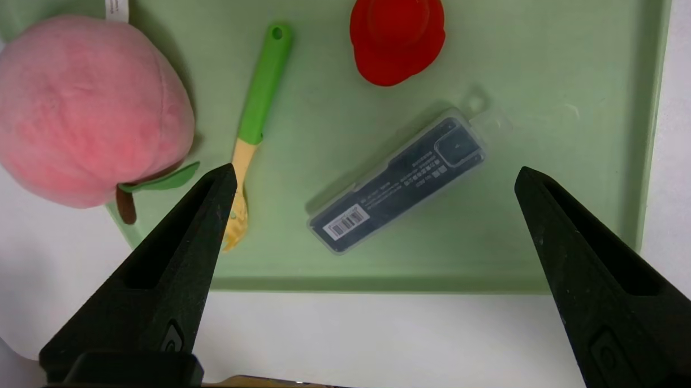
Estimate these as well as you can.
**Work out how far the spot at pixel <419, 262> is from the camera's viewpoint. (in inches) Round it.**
It's 10 inches away.

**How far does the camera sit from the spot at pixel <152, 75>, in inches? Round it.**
Roughly 8 inches from the viewpoint.

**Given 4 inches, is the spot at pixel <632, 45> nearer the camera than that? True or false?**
false

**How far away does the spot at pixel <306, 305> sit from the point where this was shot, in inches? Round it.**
Somewhere near 13 inches.

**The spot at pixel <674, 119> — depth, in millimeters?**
Close to 177 millimeters.

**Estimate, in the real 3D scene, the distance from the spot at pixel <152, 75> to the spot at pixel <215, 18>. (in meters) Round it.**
0.05 meters

